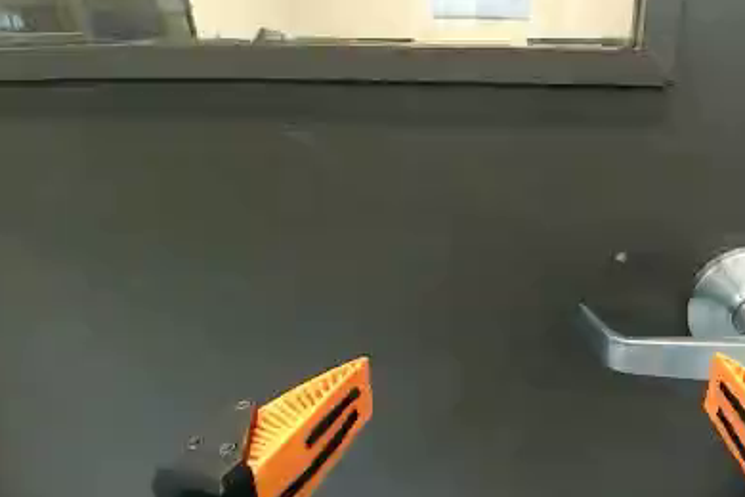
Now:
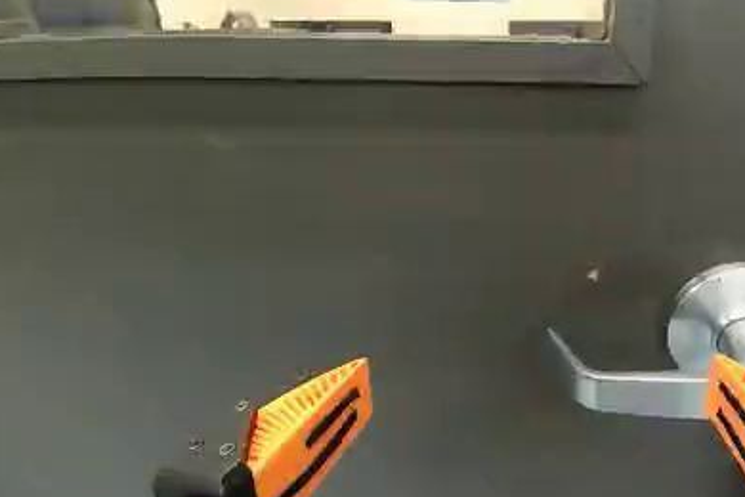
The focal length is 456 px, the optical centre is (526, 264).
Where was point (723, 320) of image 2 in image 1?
[737, 299]
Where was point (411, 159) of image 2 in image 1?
[458, 151]
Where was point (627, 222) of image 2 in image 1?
[650, 210]
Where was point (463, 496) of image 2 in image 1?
[490, 470]
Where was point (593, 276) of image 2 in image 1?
[620, 258]
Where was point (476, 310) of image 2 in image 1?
[510, 291]
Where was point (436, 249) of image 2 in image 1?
[476, 233]
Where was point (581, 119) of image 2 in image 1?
[610, 117]
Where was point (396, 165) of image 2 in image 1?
[444, 157]
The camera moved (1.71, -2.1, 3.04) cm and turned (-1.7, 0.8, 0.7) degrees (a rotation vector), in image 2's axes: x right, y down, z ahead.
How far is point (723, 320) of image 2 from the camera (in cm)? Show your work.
In image 1: (737, 299)
Lens distortion: small
Corrected for the turn = (737, 299) rotated by (1.7, -0.8, -0.7) degrees = (729, 283)
Parallax in y = 283 - 320 = -37 px
Pixels from centre = 283 - 264 = 19 px
Depth = (focal length * move down - pixels from centre * move ahead) / parallax = (456 * (-2.1) - 19 * 3.04) / (-37) = (-957.6 - 57.76) / (-37) = -1015.36 / (-37) = 27.4 cm
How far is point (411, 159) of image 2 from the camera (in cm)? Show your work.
In image 1: (458, 151)
Lens distortion: small
Corrected for the turn = (458, 151) rotated by (1.7, -0.8, -0.7) degrees = (449, 137)
Parallax in x = 449 - 411 = 38 px
Pixels from centre = 449 - 526 = -77 px
Depth = (focal length * move right - pixels from centre * move ahead) / parallax = (456 * 1.71 - (-77) * 3.04) / 38 = (779.76 - (-234.08)) / 38 = 1013.84 / 38 = 26.7 cm
